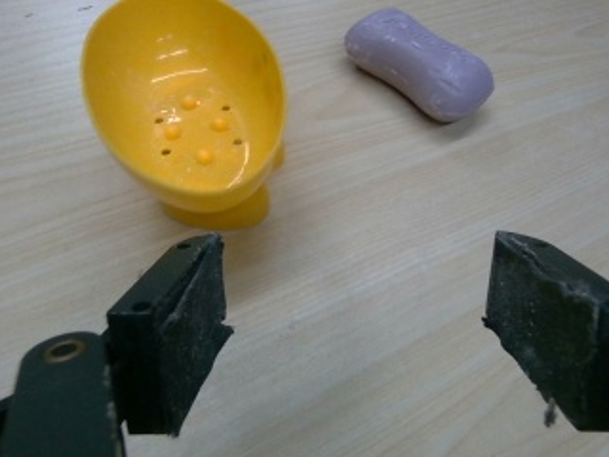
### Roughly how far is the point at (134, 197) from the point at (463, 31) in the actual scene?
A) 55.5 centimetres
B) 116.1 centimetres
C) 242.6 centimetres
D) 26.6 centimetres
D

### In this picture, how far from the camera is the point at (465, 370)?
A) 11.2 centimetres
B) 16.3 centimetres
B

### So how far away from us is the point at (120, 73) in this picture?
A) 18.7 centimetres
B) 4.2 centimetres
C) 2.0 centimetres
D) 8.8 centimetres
A

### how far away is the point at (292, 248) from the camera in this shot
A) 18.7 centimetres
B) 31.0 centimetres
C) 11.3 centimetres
A

